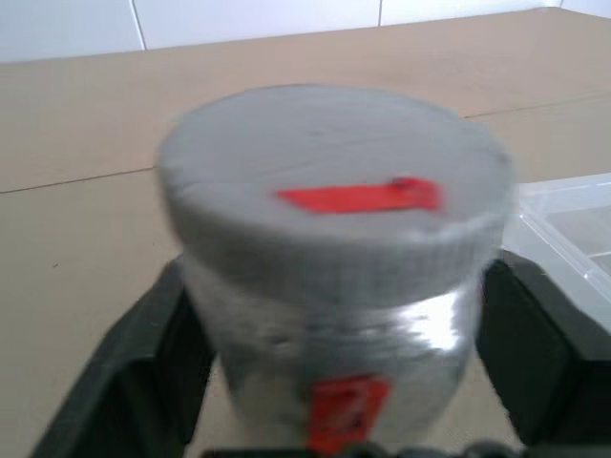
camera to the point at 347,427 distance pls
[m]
Approximately 0.064 m.
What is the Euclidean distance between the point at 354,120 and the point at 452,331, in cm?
3.9 cm or so.
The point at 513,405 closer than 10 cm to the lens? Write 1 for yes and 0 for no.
1
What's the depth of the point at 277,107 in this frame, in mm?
Approximately 66 mm.
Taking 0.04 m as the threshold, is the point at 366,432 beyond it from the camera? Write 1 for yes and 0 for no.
1
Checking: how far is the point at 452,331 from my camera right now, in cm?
6.2 cm or so.
